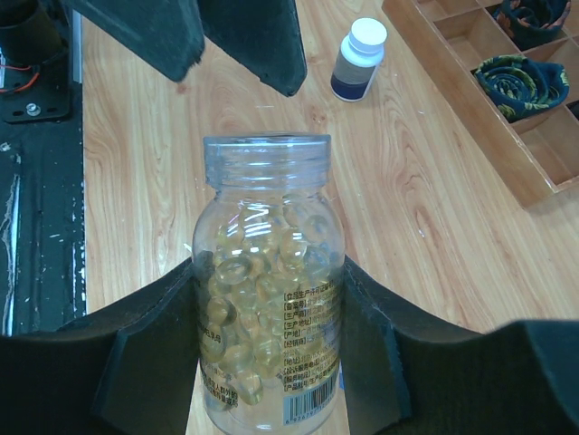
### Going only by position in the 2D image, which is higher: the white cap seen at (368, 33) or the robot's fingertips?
the white cap seen at (368, 33)

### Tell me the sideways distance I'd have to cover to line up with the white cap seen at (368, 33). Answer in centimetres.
9.3 cm to the right

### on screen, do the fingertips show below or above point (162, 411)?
above

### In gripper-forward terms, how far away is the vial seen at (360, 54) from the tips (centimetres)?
approximately 30.0 cm

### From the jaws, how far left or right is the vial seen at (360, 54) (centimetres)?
8.7 cm to the right

